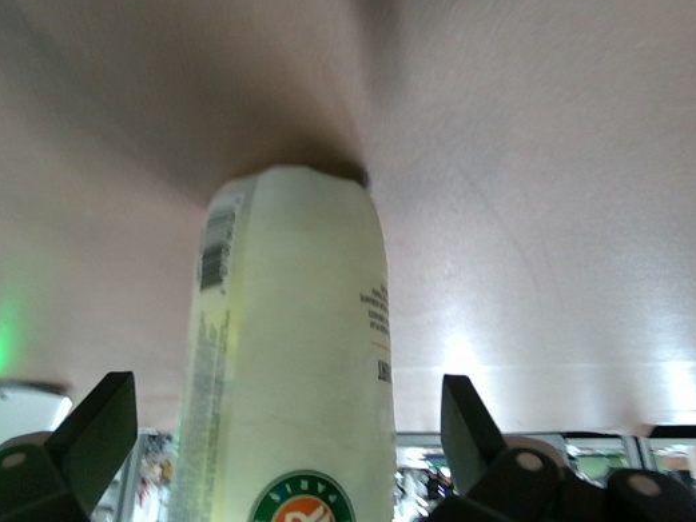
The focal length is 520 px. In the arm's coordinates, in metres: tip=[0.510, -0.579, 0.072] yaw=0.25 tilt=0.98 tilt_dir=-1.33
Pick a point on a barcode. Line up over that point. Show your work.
Barcode: pixel (223, 218)
Going straight down, the gripper lands at: (293, 173)
Offset right in the image ≈ -0.024 m
Offset up in the image ≈ 0.008 m, after correcting for the viewing angle (in raw pixels, the point is below the landing spot)
Image right, in the arm's axes = (cos(yaw), sin(yaw)) = (cos(0.25), sin(0.25)) = (0.969, 0.247)
Image up, in the arm's axes = (-sin(yaw), cos(yaw)) = (-0.247, 0.969)
Move = offset right × image right + offset up × image up = -0.024 × (0.969, 0.247) + 0.008 × (-0.247, 0.969) = (-0.025, 0.002) m
Goal = tip + move = (0.510, -0.579) + (-0.025, 0.002) = (0.485, -0.577) m
Distance to move = √((-0.025)² + 0.002²) = 0.025 m
Lined up before the move (within 0.02 m)? 0.025 ≥ 0.02, so no
